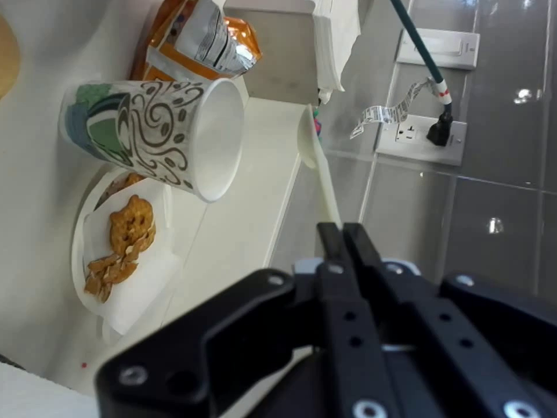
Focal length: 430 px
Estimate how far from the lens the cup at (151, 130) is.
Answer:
About 27.0 cm
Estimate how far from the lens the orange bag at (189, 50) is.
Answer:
About 35.7 cm
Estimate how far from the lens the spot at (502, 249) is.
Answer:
About 52.6 cm
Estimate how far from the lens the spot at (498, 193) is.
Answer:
About 55.5 cm
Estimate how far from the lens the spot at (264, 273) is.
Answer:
About 12.4 cm
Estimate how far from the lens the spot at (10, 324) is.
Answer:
About 29.3 cm
